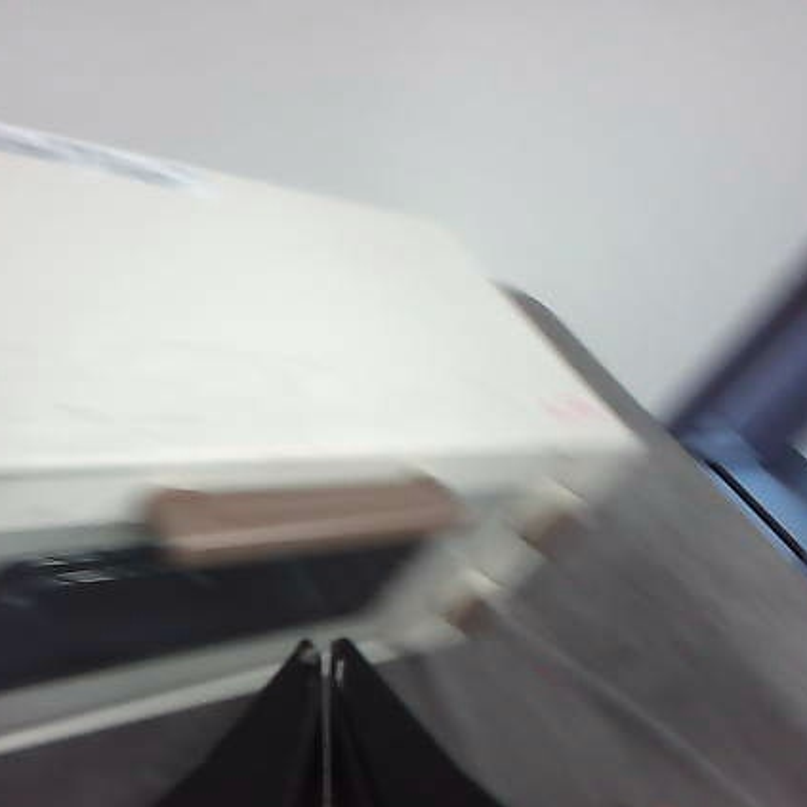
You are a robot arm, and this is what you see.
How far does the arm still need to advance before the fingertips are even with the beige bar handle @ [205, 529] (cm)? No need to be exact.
14

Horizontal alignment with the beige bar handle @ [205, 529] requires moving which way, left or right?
left

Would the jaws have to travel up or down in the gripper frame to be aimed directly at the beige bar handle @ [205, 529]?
down

